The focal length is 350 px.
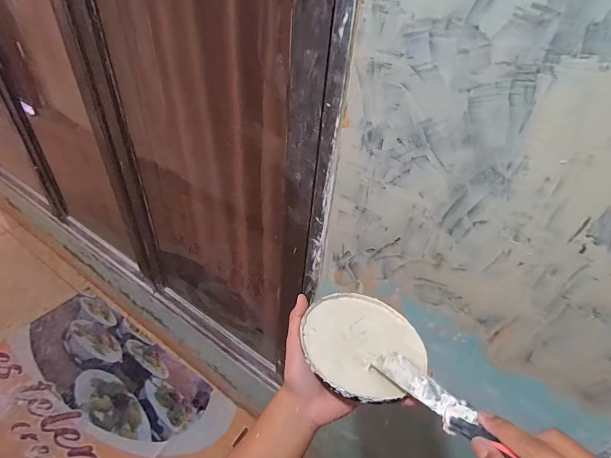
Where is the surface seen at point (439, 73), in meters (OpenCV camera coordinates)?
(0.167, -0.194, 0.431)

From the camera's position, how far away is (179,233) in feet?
4.741

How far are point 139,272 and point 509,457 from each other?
4.861ft

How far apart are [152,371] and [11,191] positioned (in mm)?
1320

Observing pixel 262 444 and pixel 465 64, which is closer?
pixel 262 444

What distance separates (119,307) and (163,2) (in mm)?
1315

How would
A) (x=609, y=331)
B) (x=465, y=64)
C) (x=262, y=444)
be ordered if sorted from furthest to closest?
(x=609, y=331) > (x=465, y=64) > (x=262, y=444)

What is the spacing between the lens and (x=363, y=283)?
2.271ft

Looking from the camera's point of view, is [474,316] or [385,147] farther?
[474,316]

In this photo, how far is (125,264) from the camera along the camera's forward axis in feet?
5.060

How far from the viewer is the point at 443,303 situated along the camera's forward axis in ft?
1.966

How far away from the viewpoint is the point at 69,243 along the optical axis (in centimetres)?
187.3

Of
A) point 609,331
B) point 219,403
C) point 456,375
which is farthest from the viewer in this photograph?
point 219,403

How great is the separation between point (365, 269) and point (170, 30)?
893 mm

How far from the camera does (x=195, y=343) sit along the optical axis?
1.460m

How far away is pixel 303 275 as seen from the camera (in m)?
0.806

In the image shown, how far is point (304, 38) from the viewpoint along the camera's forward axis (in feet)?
1.704

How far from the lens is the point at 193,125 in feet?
3.807

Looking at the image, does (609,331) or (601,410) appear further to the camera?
(601,410)

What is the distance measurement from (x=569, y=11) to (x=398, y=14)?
17.5cm

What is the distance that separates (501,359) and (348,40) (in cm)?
56.3

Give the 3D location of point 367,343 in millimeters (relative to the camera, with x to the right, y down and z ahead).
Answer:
(75, 139, 417)

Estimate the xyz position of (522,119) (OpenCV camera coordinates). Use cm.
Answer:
(25.4, -12.8, 40.5)
